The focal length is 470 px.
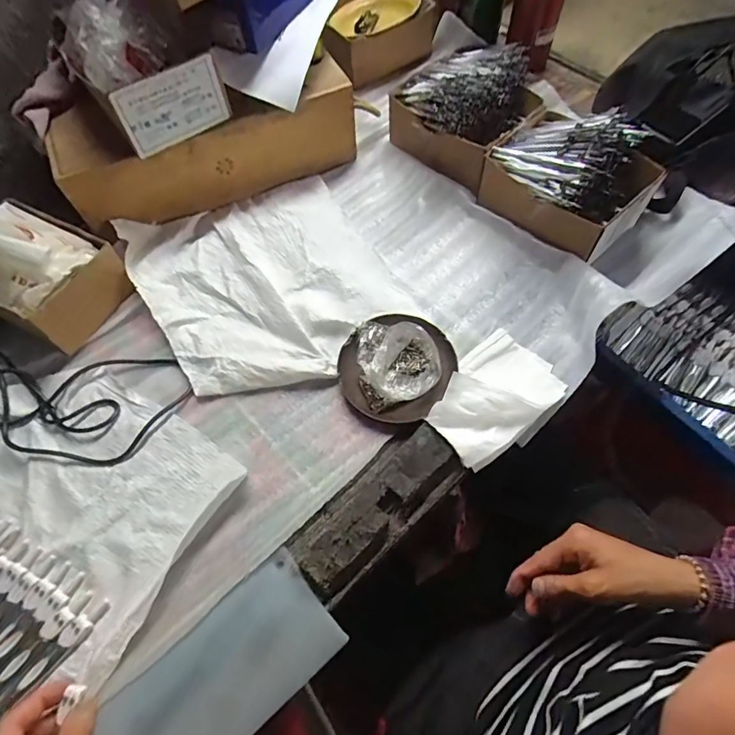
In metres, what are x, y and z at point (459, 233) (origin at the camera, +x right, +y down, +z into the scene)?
(0.110, -0.160, 0.560)

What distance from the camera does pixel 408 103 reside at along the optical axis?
0.561 meters

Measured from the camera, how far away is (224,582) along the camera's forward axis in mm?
395

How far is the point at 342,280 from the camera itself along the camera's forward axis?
1.733 feet

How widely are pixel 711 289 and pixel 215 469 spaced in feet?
2.283

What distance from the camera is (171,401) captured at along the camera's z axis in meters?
0.476

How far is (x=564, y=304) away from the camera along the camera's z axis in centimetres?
50.3

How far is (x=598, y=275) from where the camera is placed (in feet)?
1.582

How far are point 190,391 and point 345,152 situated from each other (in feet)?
1.175

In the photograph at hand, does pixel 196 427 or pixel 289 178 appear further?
pixel 289 178

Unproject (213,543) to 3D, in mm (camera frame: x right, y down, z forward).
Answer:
(-135, 154, 411)

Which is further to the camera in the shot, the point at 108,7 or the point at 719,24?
the point at 719,24

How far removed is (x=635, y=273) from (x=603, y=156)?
131 mm

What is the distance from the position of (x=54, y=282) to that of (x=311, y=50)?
36.8cm

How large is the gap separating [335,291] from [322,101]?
0.208 m

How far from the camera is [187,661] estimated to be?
1.210ft

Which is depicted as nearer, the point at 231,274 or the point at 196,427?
the point at 196,427

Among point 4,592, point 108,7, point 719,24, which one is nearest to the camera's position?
point 4,592

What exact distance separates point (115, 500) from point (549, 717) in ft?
1.359

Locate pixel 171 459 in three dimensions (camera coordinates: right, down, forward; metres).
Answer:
(-0.187, 0.088, 0.450)

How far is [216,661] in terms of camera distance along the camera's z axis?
369 mm

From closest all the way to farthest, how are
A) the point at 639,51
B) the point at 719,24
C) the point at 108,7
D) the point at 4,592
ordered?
the point at 4,592, the point at 108,7, the point at 719,24, the point at 639,51

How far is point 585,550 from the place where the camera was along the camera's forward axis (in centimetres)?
39.9
